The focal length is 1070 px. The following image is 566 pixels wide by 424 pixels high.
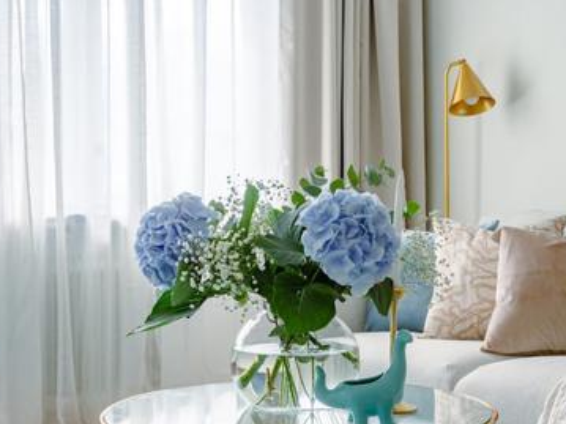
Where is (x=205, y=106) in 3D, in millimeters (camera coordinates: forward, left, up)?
(4285, 304, 416)

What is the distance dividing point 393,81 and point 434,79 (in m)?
0.18

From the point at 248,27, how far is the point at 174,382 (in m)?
1.47

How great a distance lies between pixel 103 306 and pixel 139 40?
102 cm

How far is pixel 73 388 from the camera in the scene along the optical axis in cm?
401

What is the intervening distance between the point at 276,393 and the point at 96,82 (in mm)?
2255

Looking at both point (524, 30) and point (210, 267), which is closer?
point (210, 267)

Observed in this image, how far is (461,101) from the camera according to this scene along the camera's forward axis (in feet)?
13.3

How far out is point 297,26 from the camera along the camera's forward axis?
447 cm

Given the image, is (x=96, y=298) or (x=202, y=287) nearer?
(x=202, y=287)

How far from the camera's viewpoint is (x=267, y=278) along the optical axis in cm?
202

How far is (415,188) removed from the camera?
4.65 m

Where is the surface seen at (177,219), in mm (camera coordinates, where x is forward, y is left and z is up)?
(2047, 200, -15)

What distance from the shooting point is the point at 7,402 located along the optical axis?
3868 mm

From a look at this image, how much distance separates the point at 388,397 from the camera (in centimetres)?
203

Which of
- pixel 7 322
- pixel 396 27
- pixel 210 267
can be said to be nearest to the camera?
pixel 210 267

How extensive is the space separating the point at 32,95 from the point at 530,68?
1850mm

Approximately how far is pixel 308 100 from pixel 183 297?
8.49 feet

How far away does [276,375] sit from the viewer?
6.80ft

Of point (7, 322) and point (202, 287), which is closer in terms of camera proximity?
point (202, 287)

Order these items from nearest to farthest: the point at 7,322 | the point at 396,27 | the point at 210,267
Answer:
the point at 210,267, the point at 7,322, the point at 396,27

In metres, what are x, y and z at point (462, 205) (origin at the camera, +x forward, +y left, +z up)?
(4.42, -0.74, 0.03)

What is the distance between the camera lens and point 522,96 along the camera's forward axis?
411 cm
